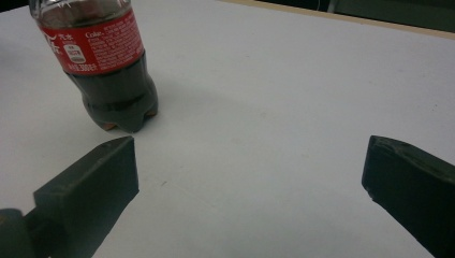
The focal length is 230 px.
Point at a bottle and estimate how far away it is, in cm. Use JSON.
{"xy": [89, 29], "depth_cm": 14.9}
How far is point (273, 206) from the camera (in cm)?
16.2
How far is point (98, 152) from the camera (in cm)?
7.4
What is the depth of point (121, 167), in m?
0.077
